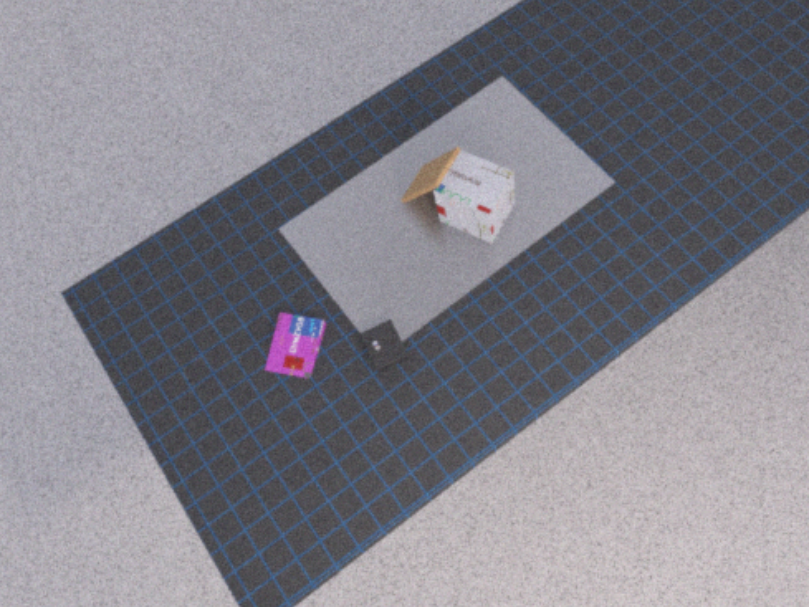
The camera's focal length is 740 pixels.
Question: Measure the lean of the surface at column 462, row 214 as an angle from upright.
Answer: about 0°

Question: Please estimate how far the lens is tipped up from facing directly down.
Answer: about 25°

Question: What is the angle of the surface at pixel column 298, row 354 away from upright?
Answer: about 81°

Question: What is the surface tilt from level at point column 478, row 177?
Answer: about 0°

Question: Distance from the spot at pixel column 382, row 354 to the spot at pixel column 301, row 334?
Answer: about 12.6 cm

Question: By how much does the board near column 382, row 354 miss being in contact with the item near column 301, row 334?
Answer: about 5.8 cm

